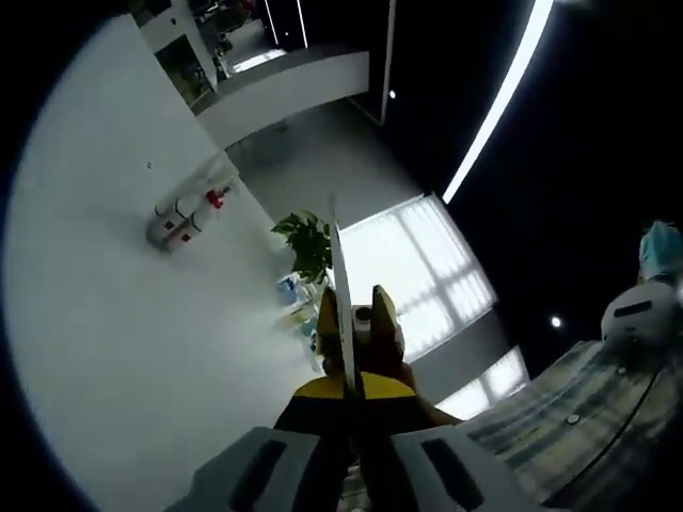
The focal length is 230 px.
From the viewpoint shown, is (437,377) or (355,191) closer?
(437,377)

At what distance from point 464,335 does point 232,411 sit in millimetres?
2728

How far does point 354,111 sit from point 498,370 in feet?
14.739

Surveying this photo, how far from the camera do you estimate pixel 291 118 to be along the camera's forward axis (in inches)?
117.61

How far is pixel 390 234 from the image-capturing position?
2.691 metres

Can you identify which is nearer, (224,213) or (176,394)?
(176,394)

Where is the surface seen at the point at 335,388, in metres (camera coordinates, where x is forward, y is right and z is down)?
(0.091, -0.007, 0.053)

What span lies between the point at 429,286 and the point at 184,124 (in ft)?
8.682

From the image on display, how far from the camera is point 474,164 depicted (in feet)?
5.620

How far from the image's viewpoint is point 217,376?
0.951 ft

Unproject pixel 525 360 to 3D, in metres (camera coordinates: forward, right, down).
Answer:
(2.425, 2.608, 1.342)

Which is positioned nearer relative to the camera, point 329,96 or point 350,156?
point 329,96

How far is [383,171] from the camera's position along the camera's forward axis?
2.827m

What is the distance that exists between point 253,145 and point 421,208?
2671 millimetres

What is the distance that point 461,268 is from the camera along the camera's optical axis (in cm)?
260.2

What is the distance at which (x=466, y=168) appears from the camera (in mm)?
1792

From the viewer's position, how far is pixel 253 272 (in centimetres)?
72.5
